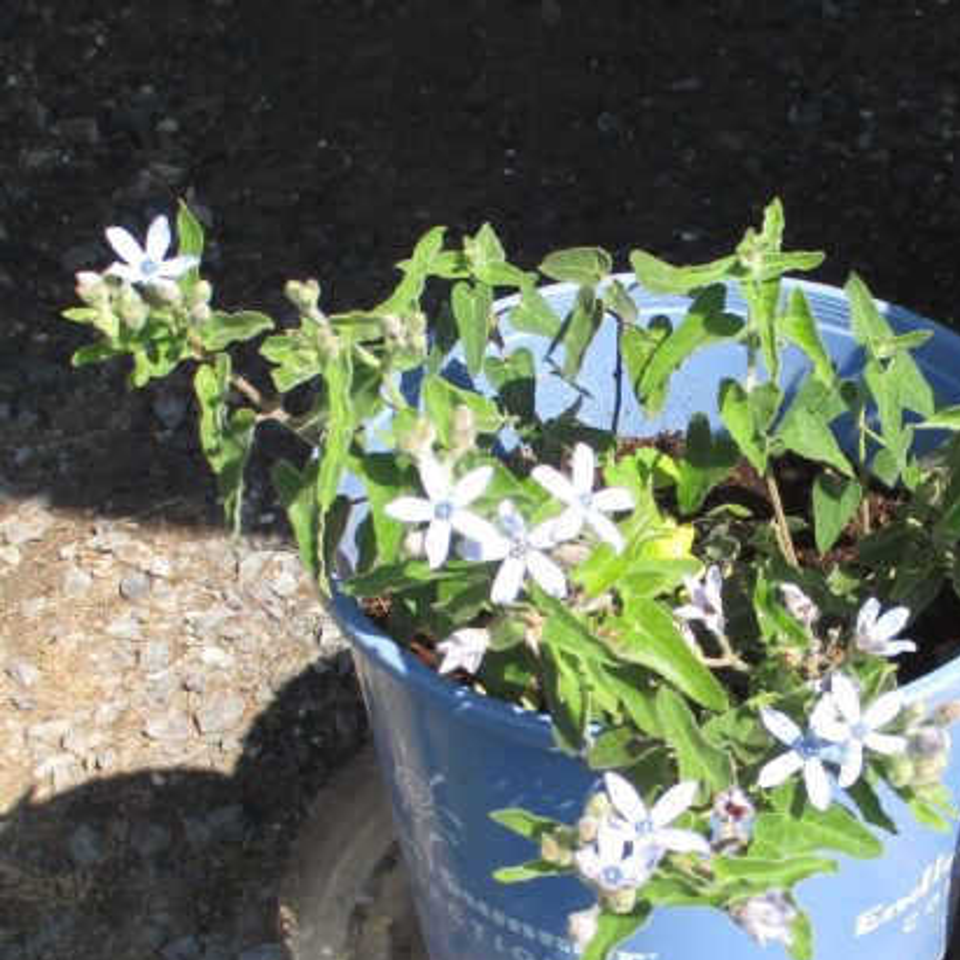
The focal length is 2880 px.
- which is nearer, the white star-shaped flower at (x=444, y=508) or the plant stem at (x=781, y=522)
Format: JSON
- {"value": "white star-shaped flower"}
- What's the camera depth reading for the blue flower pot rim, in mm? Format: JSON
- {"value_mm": 860}
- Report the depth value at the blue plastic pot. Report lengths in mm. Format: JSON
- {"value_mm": 935}
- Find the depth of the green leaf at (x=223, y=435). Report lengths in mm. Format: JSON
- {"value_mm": 841}
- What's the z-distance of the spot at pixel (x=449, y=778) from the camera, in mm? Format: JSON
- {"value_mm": 908}
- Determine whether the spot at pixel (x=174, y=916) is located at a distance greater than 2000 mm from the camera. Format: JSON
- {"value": false}
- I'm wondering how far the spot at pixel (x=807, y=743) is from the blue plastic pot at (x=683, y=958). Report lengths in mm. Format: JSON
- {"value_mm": 148}
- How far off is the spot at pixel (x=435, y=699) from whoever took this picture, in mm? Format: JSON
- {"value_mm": 872}
